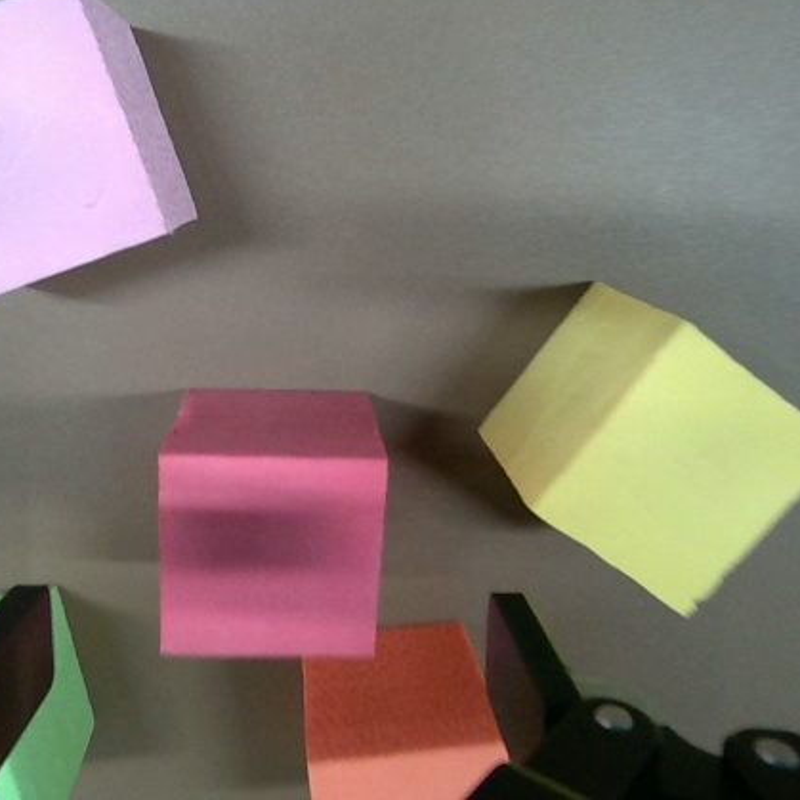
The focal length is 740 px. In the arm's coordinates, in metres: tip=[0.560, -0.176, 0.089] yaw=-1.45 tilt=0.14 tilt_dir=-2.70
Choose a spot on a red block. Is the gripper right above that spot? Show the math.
Red block: at (270, 524)
Where the gripper would land: (273, 555)
Gap right in the picture: about 0.000 m
Gap up in the picture: about 0.009 m
Picture right, in the arm's axes = (cos(yaw), sin(yaw)) = (cos(-1.45), sin(-1.45)) = (0.121, -0.993)
Picture up, in the arm's axes = (-sin(yaw), cos(yaw)) = (0.993, 0.121)
Move = gap right * picture right + gap up * picture up = 0.000 * (0.121, -0.993) + 0.009 * (0.993, 0.121) = (0.009, 0.001) m
Goal = tip + move = (0.560, -0.176) + (0.009, 0.001) = (0.569, -0.175) m
Distance to move = sqrt(0.009^2 + 0.001^2) = 0.009 m
Lined up (within 0.02 m)? 0.009 < 0.02, so yes
